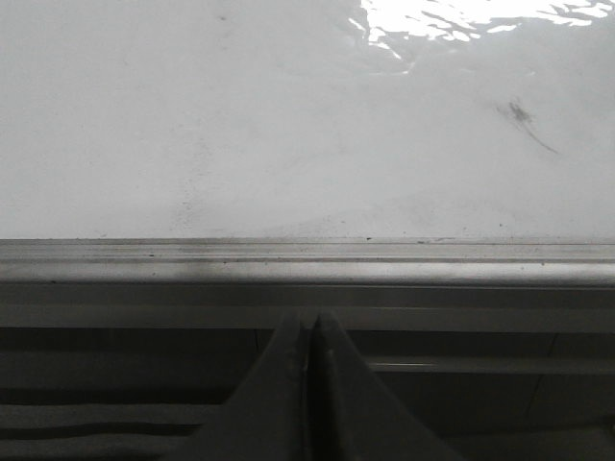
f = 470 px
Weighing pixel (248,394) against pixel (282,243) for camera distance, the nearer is pixel (248,394).
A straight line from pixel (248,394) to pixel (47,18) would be 8.6 inches long.
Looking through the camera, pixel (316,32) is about 8.5 inches away.
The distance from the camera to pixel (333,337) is 3.8 inches.
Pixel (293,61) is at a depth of 8.5 inches.
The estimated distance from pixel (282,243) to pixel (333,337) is 4.4 inches.
